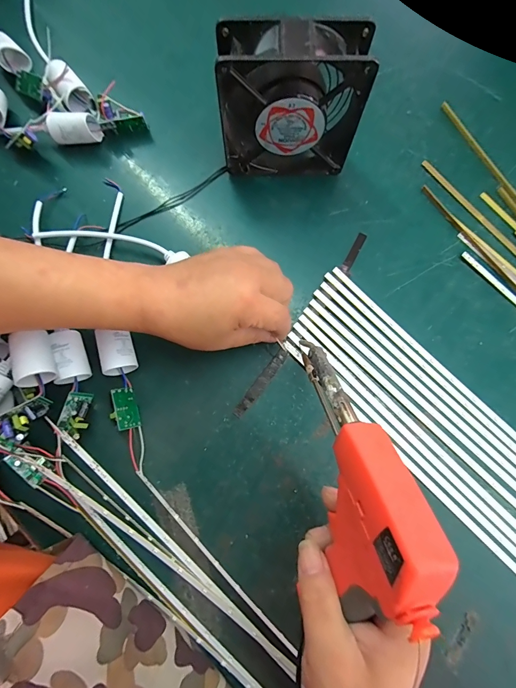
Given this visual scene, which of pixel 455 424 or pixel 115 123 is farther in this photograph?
pixel 115 123

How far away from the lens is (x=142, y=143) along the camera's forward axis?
36.9 cm

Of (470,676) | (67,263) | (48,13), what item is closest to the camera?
(67,263)

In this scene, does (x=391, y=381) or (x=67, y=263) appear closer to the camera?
(x=67, y=263)

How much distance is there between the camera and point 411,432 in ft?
1.00

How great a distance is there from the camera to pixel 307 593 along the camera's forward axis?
0.20 m

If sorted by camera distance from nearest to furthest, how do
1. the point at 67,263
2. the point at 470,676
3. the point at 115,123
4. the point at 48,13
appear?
the point at 67,263
the point at 470,676
the point at 115,123
the point at 48,13

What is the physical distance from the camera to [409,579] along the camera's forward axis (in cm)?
14.3

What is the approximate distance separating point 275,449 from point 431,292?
218 millimetres

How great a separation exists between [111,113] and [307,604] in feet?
1.48

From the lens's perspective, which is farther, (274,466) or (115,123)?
(115,123)

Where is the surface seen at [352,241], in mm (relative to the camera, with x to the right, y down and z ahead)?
(97, -105, 341)

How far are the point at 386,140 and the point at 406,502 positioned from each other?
0.37m

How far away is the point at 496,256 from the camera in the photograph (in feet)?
1.11

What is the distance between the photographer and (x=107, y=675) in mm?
196

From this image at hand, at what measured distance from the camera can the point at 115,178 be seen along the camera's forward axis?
0.36 metres

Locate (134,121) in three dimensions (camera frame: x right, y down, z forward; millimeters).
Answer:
(-131, -236, 353)

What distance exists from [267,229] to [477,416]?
0.27 meters

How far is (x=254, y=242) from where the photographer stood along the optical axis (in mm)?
341

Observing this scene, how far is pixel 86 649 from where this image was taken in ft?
0.64

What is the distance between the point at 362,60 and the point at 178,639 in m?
0.45

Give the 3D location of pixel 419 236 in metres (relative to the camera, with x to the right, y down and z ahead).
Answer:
(0.168, -0.112, 0.345)

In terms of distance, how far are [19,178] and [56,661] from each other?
41.9 centimetres
